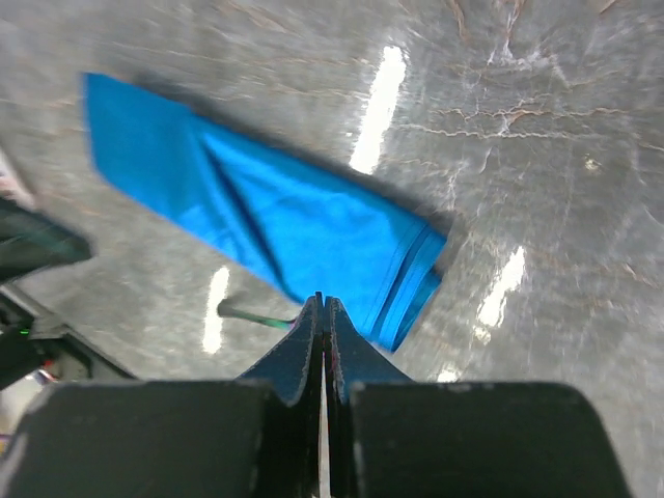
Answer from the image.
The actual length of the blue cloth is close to 25 cm.
